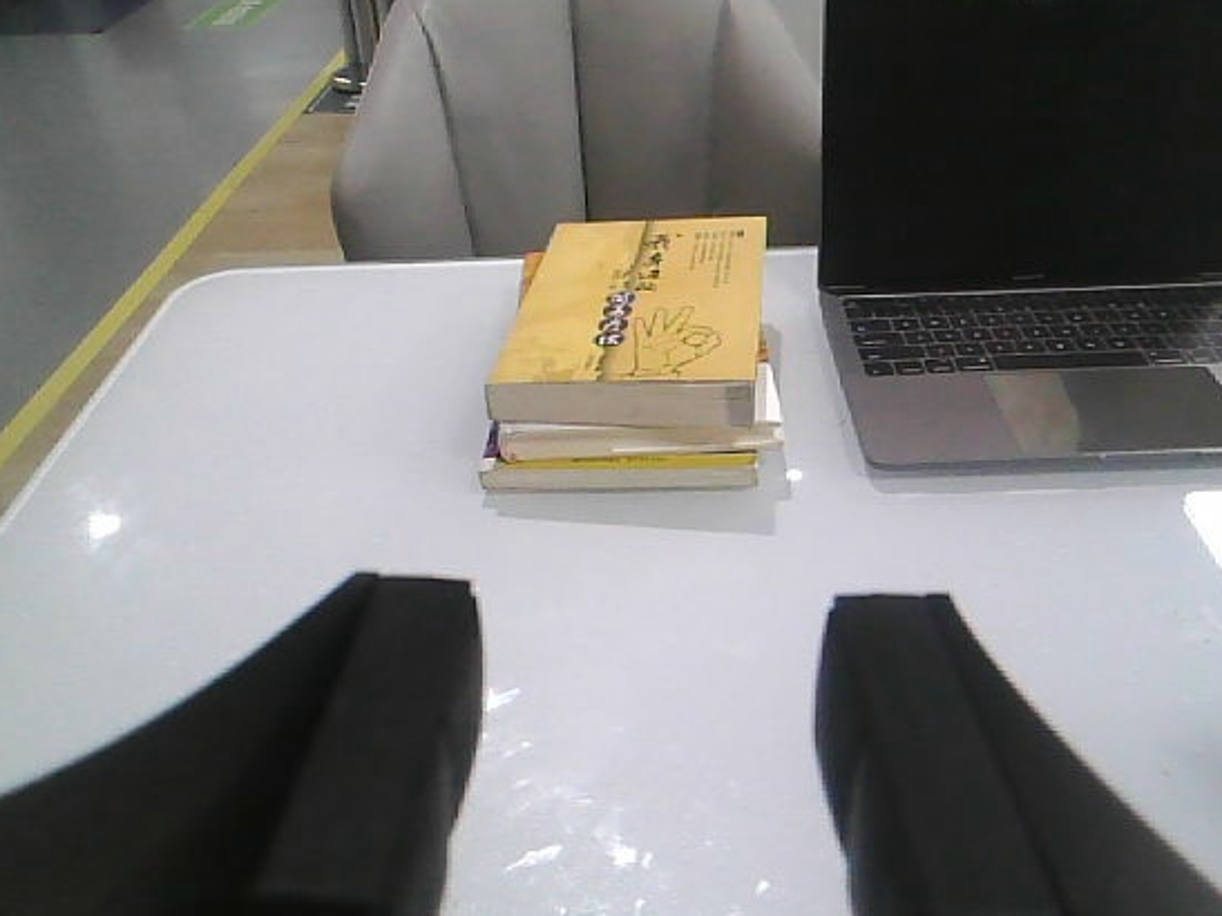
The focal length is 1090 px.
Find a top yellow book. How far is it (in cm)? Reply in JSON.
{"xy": [642, 311], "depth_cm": 64.5}
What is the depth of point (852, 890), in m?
0.095
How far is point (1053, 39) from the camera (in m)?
0.714
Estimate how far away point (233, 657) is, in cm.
51.1
